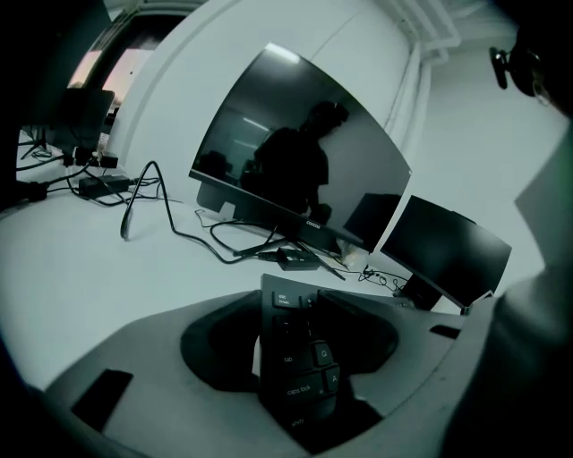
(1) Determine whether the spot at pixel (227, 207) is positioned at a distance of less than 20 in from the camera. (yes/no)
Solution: Yes.
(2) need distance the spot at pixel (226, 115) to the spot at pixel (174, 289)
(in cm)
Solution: A string stretched from the spot at pixel (226, 115) to the spot at pixel (174, 289) would measure 30.4 cm.
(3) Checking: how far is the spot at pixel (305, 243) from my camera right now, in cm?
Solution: The distance between the lens and the spot at pixel (305, 243) is 47.7 cm.
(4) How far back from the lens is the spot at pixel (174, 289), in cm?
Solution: The spot at pixel (174, 289) sits 12.9 cm from the camera.
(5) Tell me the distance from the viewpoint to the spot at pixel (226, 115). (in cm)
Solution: The spot at pixel (226, 115) is at a depth of 20.5 cm.
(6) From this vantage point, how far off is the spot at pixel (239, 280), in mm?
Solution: Relative to the camera, the spot at pixel (239, 280) sits at a depth of 204 mm.
